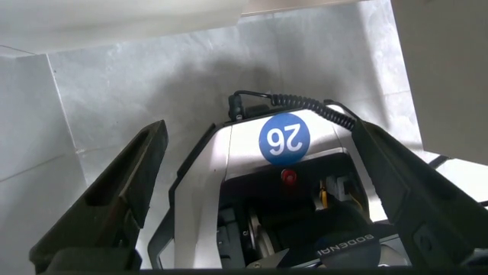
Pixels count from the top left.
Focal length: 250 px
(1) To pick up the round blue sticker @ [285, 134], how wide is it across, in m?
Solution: About 0.097 m, judging by the image.
